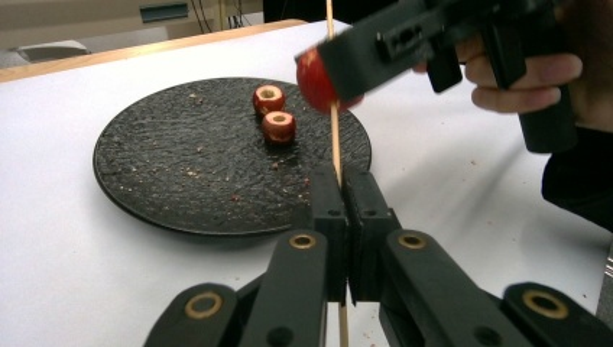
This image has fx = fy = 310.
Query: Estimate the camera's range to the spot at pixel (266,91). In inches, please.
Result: 11.7 in.
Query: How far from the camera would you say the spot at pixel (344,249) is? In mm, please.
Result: 81 mm.
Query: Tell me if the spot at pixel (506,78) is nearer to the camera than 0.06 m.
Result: No.
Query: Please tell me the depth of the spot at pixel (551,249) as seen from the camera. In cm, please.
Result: 21.7 cm.
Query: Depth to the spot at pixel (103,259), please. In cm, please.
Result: 18.2 cm.
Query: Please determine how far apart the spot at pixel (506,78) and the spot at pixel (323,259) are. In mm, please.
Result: 114 mm.
